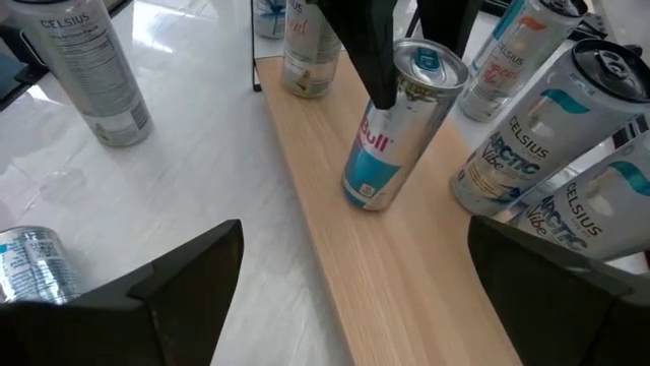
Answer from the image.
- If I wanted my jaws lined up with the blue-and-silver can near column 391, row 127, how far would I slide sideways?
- right: 3.1 cm
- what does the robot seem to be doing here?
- it looks like it's handling drink cans, with its gripper around one of them.
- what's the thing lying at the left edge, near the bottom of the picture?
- it's a silver drink can, partly cut off by the edge of the picture.
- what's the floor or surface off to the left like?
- shiny, pale grey tile
